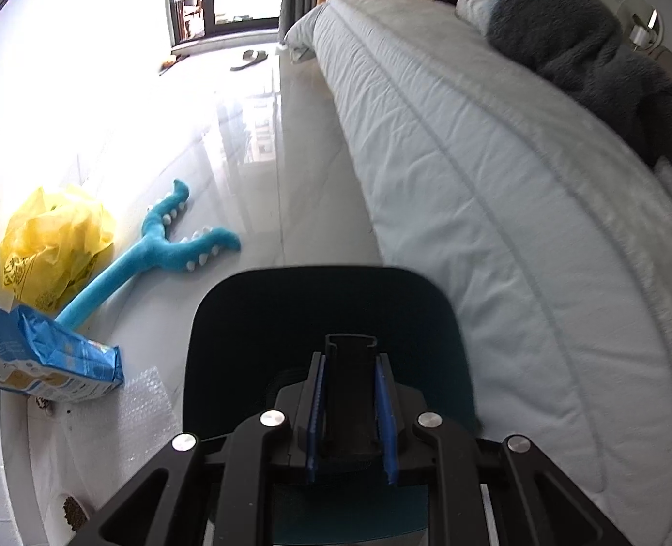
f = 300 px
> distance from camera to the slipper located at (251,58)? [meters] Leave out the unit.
1.175
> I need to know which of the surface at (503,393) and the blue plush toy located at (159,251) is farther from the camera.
blue plush toy located at (159,251)
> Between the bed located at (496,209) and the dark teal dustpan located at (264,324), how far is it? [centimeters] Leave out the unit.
21.8
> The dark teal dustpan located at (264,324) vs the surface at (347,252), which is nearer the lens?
dark teal dustpan located at (264,324)
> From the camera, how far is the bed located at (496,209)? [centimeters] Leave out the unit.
17.4
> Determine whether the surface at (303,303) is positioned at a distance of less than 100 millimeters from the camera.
No
